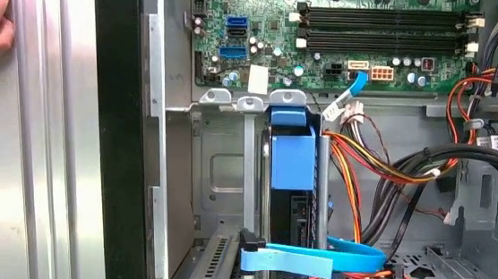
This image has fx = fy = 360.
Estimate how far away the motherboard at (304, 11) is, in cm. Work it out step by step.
True size ≈ 24.6 cm
Endpoints: (192, 10), (478, 14)
Size in pixels = sqrt((478 - 192)^2 + (14 - 10)^2) = 286 px
Depth = focal length * true size / size in pixels = 360 * 24.6 / 286 = 31.0 cm
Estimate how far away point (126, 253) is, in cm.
16.2
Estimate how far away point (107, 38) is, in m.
0.151
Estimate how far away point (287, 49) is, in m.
0.311
